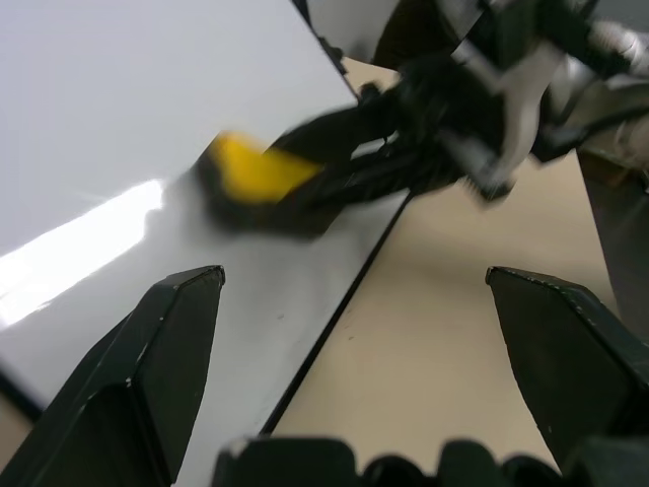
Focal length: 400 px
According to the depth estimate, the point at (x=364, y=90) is 200 mm from the camera.
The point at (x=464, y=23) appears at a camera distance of 153 mm.
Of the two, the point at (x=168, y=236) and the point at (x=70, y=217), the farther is the point at (x=168, y=236).
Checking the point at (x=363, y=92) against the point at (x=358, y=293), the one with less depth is the point at (x=363, y=92).
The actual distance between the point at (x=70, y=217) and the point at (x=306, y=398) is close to 121 mm.
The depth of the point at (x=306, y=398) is 184 mm.
